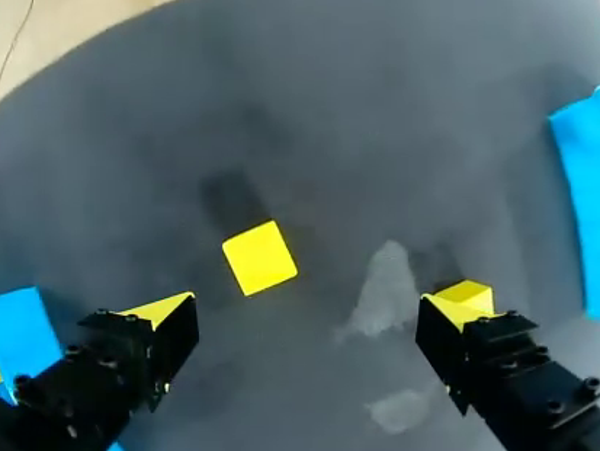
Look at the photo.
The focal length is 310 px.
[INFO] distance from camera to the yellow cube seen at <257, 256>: 6.0 in
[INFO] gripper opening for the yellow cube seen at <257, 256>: 1.2 in
